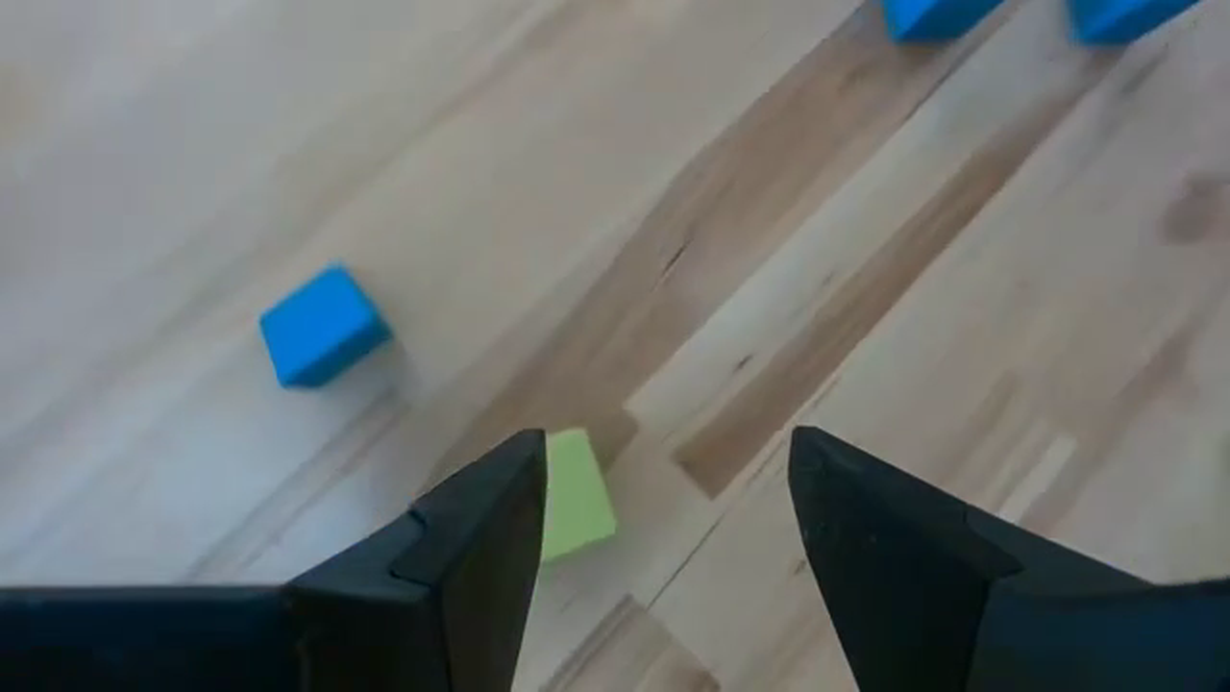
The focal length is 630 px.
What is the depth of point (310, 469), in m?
0.19
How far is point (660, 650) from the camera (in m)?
0.20
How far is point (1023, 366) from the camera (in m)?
0.23
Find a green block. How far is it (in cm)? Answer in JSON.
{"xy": [573, 498], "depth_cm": 18.1}
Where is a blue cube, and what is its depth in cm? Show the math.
Location: (323, 325)
Endpoints: (274, 362), (368, 296)
Span in the image = √((368 - 274)² + (362 - 296)²) = 115 px
Physical span ≈ 3.1 cm
Depth = focal length × physical span / span in the image = 630 × 3.1 / 115 = 17.0 cm
